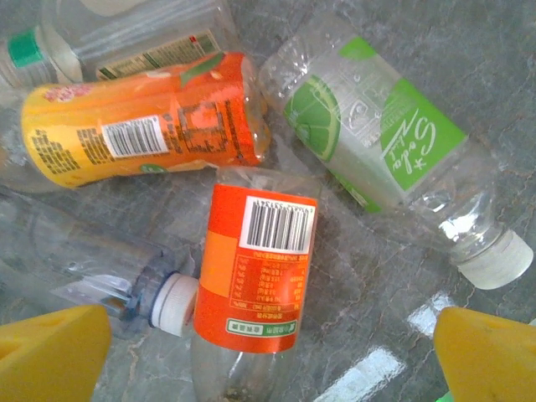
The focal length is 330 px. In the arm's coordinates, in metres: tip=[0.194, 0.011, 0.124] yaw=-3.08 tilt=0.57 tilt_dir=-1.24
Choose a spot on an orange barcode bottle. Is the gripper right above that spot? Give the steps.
Orange barcode bottle: pixel (265, 209)
Spot straight below the gripper: (295, 284)
Gap right in the image ≈ -0.013 m
Gap up in the image ≈ 0.035 m
Image right, in the arm's axes = (cos(yaw), sin(yaw)) = (cos(-3.08), sin(-3.08)) = (-0.998, -0.062)
Image up, in the arm's axes = (-sin(yaw), cos(yaw)) = (0.062, -0.998)
Move = gap right × image right + gap up × image up = -0.013 × (-0.998, -0.062) + 0.035 × (0.062, -0.998) = (0.015, -0.034) m
Target = tip + move = (0.194, 0.011) + (0.015, -0.034) = (0.209, -0.023) m
Distance to move = √(0.015² + (-0.034)²) = 0.037 m
Lined up (within 0.02 m)? 0.037 ≥ 0.02, so no
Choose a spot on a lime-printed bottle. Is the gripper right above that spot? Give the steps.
Lime-printed bottle: pixel (408, 165)
Spot straight below the gripper: (295, 284)
Gap right in the image ≈ 0.052 m
Gap up in the image ≈ 0.055 m
Image right, in the arm's axes = (cos(yaw), sin(yaw)) = (cos(-3.08), sin(-3.08)) = (-0.998, -0.062)
Image up, in the arm's axes = (-sin(yaw), cos(yaw)) = (0.062, -0.998)
Move = gap right × image right + gap up × image up = 0.052 × (-0.998, -0.062) + 0.055 × (0.062, -0.998) = (-0.048, -0.058) m
Target = tip + move = (0.194, 0.011) + (-0.048, -0.058) = (0.146, -0.047) m
Distance to move = √((-0.048)² + (-0.058)²) = 0.075 m
Lined up (within 0.02 m)? 0.075 ≥ 0.02, so no
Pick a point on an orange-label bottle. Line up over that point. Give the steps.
Orange-label bottle: pixel (172, 119)
Spot straight below the gripper: (295, 284)
Gap right in the image ≈ -0.060 m
Gap up in the image ≈ 0.081 m
Image right, in the arm's axes = (cos(yaw), sin(yaw)) = (cos(-3.08), sin(-3.08)) = (-0.998, -0.062)
Image up, in the arm's axes = (-sin(yaw), cos(yaw)) = (0.062, -0.998)
Move = gap right × image right + gap up × image up = -0.060 × (-0.998, -0.062) + 0.081 × (0.062, -0.998) = (0.065, -0.077) m
Target = tip + move = (0.194, 0.011) + (0.065, -0.077) = (0.259, -0.066) m
Distance to move = √(0.065² + (-0.077)²) = 0.101 m
Lined up before the move (within 0.02 m)? 0.101 ≥ 0.02, so no
